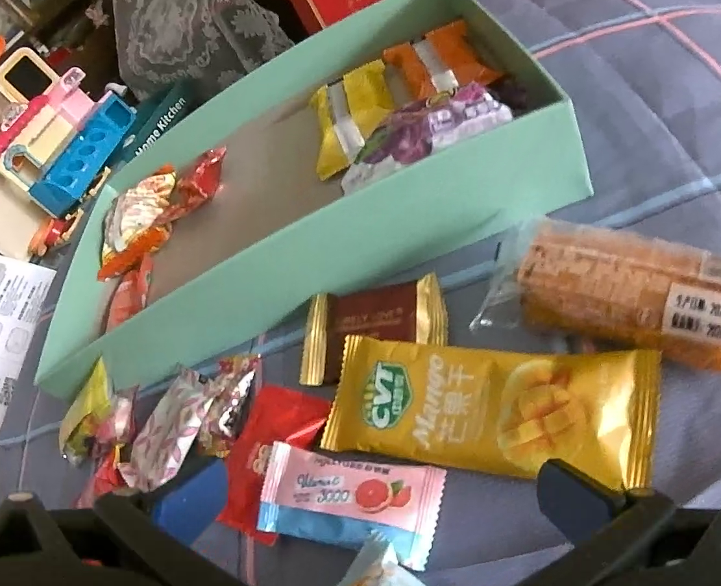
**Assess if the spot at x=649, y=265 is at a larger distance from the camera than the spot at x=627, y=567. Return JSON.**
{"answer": true}

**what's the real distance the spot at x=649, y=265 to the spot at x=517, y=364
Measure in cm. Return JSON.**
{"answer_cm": 6.1}

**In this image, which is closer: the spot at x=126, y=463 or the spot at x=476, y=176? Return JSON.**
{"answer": "spot at x=476, y=176"}

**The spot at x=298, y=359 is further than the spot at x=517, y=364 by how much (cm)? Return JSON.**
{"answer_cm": 7.8}

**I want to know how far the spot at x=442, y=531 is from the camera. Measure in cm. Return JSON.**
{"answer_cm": 16.3}

